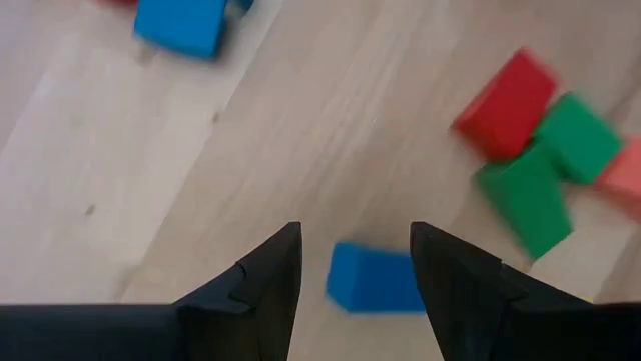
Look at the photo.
> Would pushing the red block near (497, 123) toward the gripper mean moving it leftward in the camera's view?
yes
> After mirroring the image left-to-right, on which side of the gripper, right or left, would the long green block near (519, 182) sit?
left
> Measuring x from the photo's centre, increasing to the left, is the long green block near (519, 182)'s horizontal error positive or negative?
negative
> Pushing a blind up over this picture from the bottom, which disappears first: the long green block near (519, 182) or the red block near (497, 123)?
the long green block
